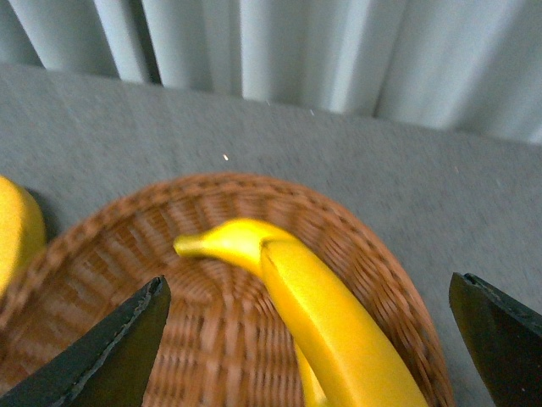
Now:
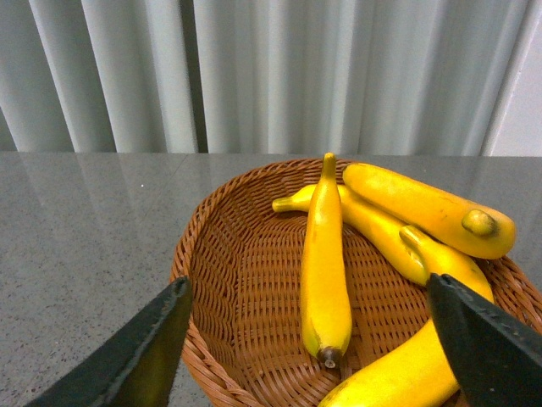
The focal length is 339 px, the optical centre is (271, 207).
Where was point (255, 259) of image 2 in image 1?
hidden
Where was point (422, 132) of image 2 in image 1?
[476, 98]
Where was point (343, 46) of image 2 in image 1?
out of view
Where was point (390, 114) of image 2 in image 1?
[434, 61]
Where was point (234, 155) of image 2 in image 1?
[193, 95]
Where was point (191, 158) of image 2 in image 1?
[135, 97]
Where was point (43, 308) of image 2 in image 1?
out of view
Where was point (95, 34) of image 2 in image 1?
out of view
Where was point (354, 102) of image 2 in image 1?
[378, 38]
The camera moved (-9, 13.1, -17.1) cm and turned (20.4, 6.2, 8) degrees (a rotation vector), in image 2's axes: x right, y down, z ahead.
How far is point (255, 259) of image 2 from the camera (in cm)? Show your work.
Same point in image 1: hidden, so can't triangulate
Depth by eye: about 33.9 cm
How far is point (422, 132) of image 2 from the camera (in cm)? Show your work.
Same point in image 1: (476, 98)
Lens distortion: small
Without the rotation = (476, 98) rotated by (-20.4, -6.2, -8) degrees = (412, 203)
Disparity in y = 203 - 132 = 71 px
Pixels from centre = 203 - 207 = -4 px
Depth = (focal length * move down - pixels from centre * move ahead) / disparity = (339 * 13.1 - (-4) * (-17.1)) / 71 = (4440.9 - 68.4) / 71 = 4372.5 / 71 = 61.6 cm
